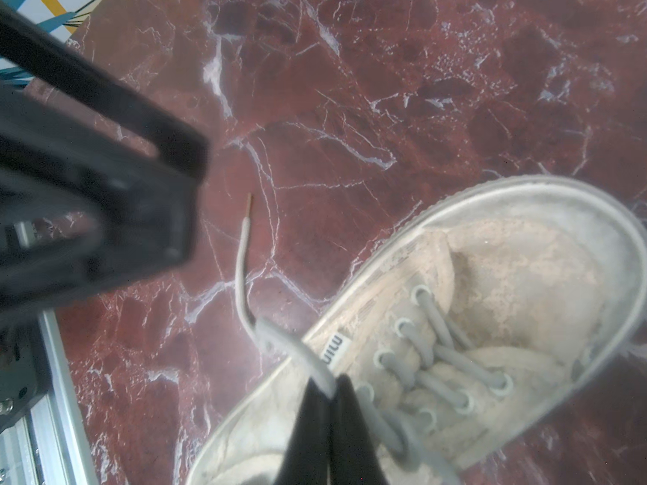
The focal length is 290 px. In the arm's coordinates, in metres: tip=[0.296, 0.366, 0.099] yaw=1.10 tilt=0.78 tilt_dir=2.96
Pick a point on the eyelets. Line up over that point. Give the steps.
Eyelets: at (404, 326)
Going straight down, the gripper lands at: (346, 372)
Error right in the picture ≈ 0.025 m
Error up in the picture ≈ 0.017 m
Picture right, in the arm's axes = (cos(yaw), sin(yaw)) = (cos(1.10), sin(1.10)) = (0.454, 0.891)
Picture up, in the arm's axes = (-sin(yaw), cos(yaw)) = (-0.891, 0.454)
Move = error right × picture right + error up × picture up = 0.025 × (0.454, 0.891) + 0.017 × (-0.891, 0.454) = (-0.004, 0.030) m
New position = tip + move = (0.296, 0.366) + (-0.004, 0.030) = (0.292, 0.396) m
Distance to move = √((-0.004)² + 0.030²) = 0.030 m
Already lined up (within 0.02 m)? 0.030 ≥ 0.02, so no
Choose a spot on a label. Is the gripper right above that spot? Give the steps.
Label: at (337, 349)
Going straight down, the gripper lands at: (346, 372)
Error right in the picture ≈ -0.004 m
Error up in the picture ≈ 0.008 m
Picture right, in the arm's axes = (cos(yaw), sin(yaw)) = (cos(1.10), sin(1.10)) = (0.454, 0.891)
Picture up, in the arm's axes = (-sin(yaw), cos(yaw)) = (-0.891, 0.454)
Move = error right × picture right + error up × picture up = -0.004 × (0.454, 0.891) + 0.008 × (-0.891, 0.454) = (-0.009, 0.000) m
New position = tip + move = (0.296, 0.366) + (-0.009, 0.000) = (0.287, 0.366) m
Distance to move = √((-0.009)² + 0.000²) = 0.009 m
Lined up (within 0.02 m)? 0.009 < 0.02, so yes
